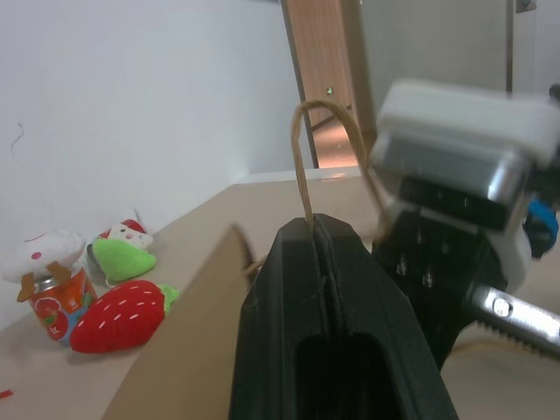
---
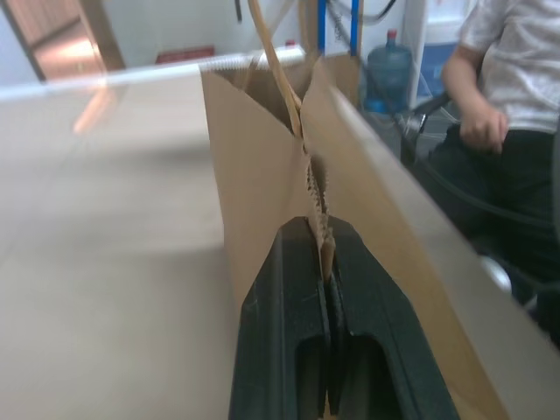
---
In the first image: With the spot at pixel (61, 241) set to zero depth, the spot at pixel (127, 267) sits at 13.3 cm.
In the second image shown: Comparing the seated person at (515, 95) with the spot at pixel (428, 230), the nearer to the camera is the spot at pixel (428, 230).
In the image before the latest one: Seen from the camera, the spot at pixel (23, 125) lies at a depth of 54.8 cm.
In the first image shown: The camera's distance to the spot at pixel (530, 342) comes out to 11.6 cm.
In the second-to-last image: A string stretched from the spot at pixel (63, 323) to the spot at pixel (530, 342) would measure 45.3 cm.
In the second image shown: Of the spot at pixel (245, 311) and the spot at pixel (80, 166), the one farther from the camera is the spot at pixel (80, 166).
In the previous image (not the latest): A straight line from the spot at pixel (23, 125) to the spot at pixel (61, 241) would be 27.1 cm long.
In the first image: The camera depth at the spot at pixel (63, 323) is 40.2 cm.
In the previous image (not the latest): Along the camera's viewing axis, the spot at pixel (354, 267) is 6.8 cm out.
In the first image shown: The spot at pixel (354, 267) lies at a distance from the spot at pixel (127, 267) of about 54.1 cm.
